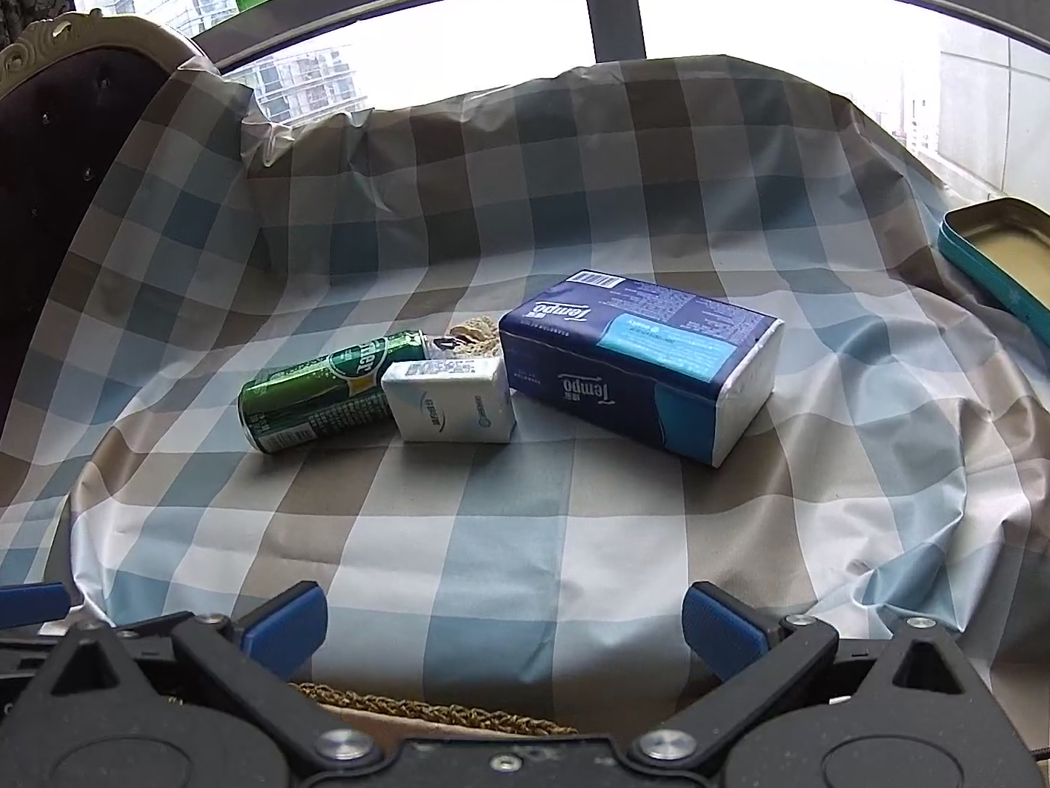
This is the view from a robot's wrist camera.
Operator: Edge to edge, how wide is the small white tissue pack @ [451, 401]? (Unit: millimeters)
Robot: approx. 51 millimeters
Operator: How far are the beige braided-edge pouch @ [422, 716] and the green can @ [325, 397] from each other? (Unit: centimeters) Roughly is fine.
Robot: approx. 22 centimeters
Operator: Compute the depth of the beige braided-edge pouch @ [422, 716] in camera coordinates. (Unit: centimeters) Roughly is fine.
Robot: approx. 22 centimeters
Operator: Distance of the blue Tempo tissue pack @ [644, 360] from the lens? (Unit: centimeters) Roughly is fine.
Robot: approx. 29 centimeters
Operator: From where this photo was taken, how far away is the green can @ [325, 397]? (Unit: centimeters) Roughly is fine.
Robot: approx. 36 centimeters
